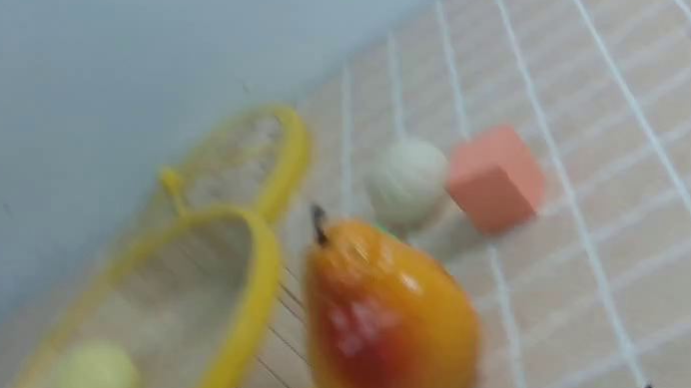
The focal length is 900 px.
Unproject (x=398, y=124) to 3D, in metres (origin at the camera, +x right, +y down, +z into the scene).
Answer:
(0.038, -0.049, 0.643)

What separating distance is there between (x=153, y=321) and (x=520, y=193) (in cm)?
27.1

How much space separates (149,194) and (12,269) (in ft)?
0.530

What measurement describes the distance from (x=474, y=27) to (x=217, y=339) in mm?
310

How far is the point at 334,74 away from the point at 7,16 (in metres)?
0.272

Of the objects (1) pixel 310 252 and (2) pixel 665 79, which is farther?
(2) pixel 665 79

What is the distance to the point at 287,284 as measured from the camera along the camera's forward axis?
1.575ft

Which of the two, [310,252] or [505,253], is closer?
[310,252]

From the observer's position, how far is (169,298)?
0.600m

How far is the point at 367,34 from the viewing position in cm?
80.6

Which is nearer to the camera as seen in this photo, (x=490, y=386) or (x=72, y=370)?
(x=490, y=386)

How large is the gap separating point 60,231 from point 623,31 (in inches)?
22.69

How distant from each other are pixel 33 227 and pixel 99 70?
0.179 m

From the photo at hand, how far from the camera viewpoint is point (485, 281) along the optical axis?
0.448 metres

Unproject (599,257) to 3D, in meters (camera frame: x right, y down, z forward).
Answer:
(0.115, 0.029, 0.404)

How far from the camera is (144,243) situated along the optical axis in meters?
0.598

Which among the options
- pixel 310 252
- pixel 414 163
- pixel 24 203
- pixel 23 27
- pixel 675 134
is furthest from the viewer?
pixel 24 203

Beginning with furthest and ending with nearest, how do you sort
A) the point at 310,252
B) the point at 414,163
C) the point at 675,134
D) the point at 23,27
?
the point at 23,27
the point at 414,163
the point at 675,134
the point at 310,252

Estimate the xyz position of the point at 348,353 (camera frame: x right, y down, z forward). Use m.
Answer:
(0.001, 0.065, 0.364)

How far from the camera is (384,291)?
1.199ft

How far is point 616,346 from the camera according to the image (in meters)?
0.359

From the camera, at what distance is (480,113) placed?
0.575 m

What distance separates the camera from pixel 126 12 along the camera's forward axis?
780mm
